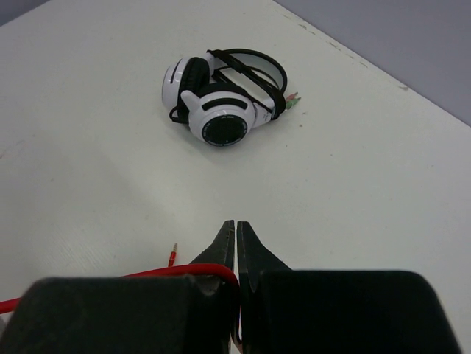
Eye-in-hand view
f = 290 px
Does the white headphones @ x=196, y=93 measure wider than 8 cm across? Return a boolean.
true

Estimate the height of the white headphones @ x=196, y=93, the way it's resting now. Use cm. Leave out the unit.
10.0

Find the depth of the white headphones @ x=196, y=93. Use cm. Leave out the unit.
39.3

